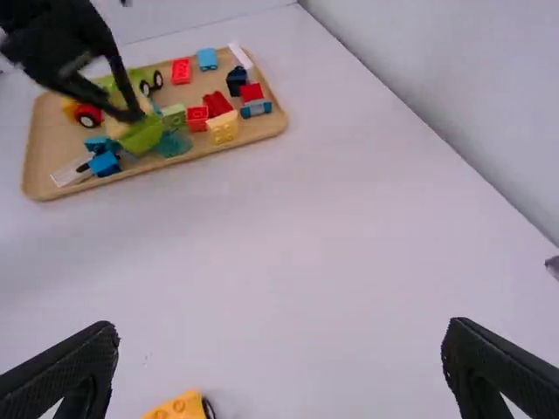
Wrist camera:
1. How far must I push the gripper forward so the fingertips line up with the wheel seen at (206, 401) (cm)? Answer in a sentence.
The approach depth from the fingertips to the wheel seen at (206, 401) is about 12 centimetres.
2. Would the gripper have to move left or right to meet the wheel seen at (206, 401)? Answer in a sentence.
For alignment with the wheel seen at (206, 401), the direction of travel is left.
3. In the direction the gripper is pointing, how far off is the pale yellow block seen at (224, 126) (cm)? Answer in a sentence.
In the pointing direction, the distance still to close between the jaws and the pale yellow block seen at (224, 126) is 41 centimetres.
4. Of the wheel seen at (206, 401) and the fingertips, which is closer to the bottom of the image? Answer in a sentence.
The wheel seen at (206, 401) is nearer the bottom of the image than the fingertips.
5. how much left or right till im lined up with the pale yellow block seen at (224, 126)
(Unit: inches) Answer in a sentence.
Laterally, the pale yellow block seen at (224, 126) lies away from the gripper tips by 3 inches left.
